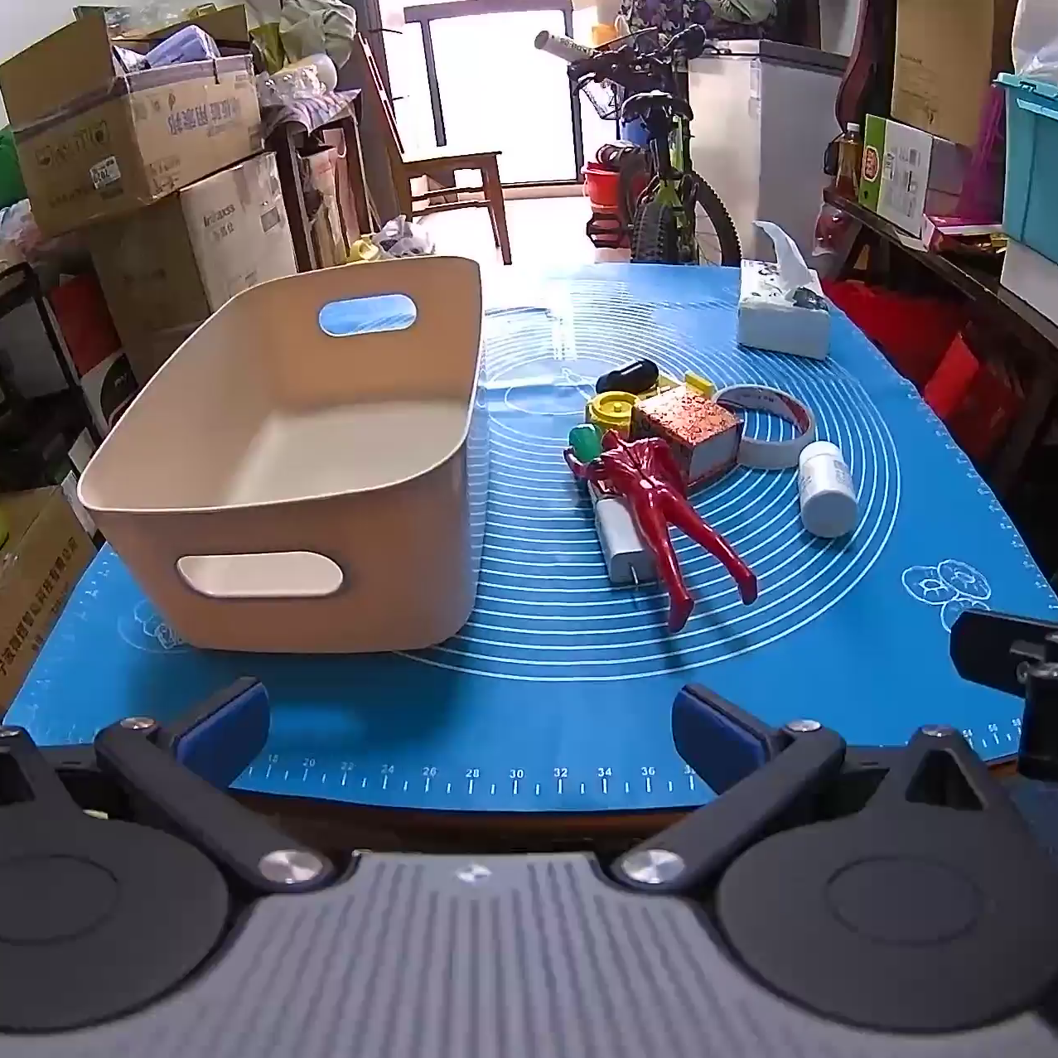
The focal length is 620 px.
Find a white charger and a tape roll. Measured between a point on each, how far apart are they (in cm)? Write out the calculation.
White charger: pixel (620, 538), depth ≈ 32.1 cm
Tape roll: pixel (773, 426), depth ≈ 42.5 cm
Gap in the image plane ≈ 17.1 cm
Depth gap = 42.5 - 32.1 = 10.4 cm
Straight-line distance = sqrt(gap in the image plane^2 + depth gap^2) = sqrt(17.1^2 + 10.4^2) = 20.0 cm
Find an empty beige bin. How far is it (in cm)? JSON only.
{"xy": [309, 463], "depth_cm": 43.9}
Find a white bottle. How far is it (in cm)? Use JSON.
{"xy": [827, 488], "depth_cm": 31.5}
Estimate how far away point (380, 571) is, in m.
0.255
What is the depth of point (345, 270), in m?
0.435
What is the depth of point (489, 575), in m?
0.344
